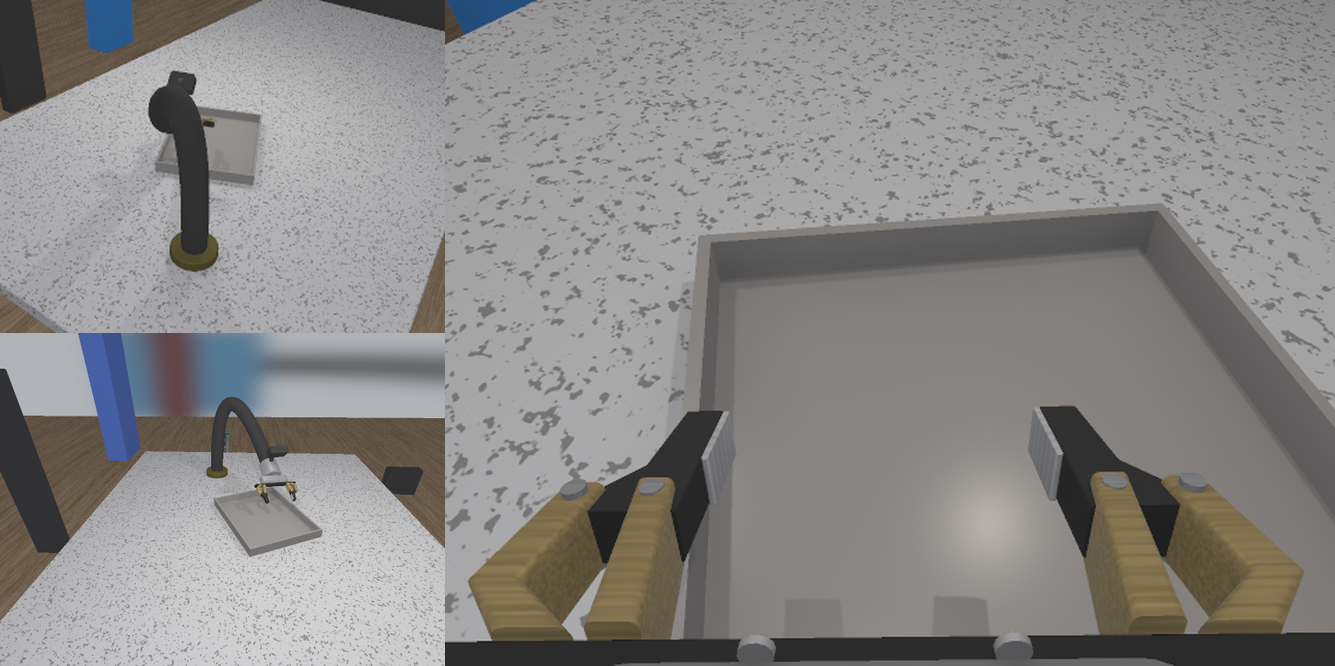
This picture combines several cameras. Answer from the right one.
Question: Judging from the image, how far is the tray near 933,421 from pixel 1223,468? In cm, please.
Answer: ~10.7 cm

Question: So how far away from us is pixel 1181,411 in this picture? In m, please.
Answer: ~0.214 m

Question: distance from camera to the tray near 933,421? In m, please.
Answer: ~0.205 m

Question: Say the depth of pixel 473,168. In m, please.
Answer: ~0.300 m

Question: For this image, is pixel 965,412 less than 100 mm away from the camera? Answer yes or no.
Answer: No

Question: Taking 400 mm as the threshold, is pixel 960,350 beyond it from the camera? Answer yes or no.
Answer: No

